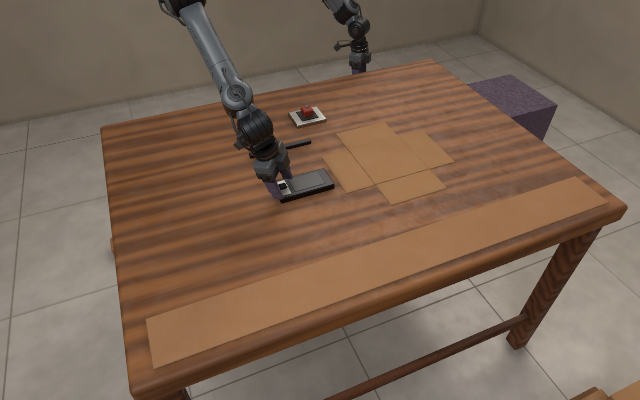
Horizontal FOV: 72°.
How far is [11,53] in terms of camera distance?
2.60m

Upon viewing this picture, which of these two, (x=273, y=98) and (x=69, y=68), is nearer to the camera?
(x=273, y=98)

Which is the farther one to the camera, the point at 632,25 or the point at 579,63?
the point at 579,63

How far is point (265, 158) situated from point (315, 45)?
8.248ft

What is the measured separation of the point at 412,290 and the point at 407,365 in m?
0.56

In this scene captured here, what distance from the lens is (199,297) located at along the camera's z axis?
3.199 feet

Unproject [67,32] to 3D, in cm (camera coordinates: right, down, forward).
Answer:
(-150.9, -100.1, 264.0)

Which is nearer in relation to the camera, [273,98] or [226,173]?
[226,173]

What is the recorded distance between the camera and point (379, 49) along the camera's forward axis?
3597 mm

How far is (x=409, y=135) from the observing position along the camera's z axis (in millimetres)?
1418

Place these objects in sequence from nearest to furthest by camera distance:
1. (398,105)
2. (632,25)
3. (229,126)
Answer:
(229,126)
(398,105)
(632,25)

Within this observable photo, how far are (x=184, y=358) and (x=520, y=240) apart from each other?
2.715 feet

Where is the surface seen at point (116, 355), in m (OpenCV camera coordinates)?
(-0.784, 0.599, 1.701)

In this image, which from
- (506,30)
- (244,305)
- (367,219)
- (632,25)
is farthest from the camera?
(506,30)

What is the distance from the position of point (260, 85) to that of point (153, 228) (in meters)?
2.28

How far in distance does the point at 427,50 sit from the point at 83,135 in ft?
8.72

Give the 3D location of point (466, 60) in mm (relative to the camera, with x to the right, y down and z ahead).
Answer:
(1167, -1111, 3518)

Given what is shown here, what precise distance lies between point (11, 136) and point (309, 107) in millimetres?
2273

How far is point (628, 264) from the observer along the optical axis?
2034 millimetres

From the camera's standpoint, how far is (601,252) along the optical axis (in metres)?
2.08

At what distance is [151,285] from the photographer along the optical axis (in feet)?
3.27

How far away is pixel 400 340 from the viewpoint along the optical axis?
5.748 feet

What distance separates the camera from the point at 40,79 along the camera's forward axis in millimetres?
2746
